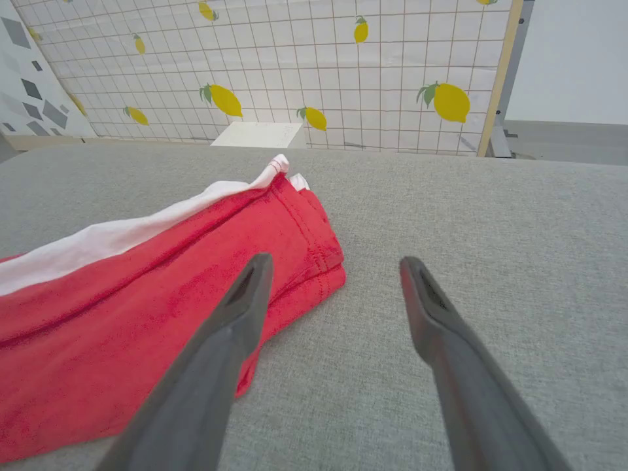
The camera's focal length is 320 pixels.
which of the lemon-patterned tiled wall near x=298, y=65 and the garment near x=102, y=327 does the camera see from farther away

The lemon-patterned tiled wall.

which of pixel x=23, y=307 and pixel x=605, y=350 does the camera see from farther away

Pixel x=23, y=307.

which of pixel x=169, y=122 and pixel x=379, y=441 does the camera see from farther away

Pixel x=169, y=122.

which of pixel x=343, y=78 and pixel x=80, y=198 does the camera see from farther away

Pixel x=343, y=78.

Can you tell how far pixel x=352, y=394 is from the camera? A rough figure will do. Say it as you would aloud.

One hundred sixty-four millimetres.

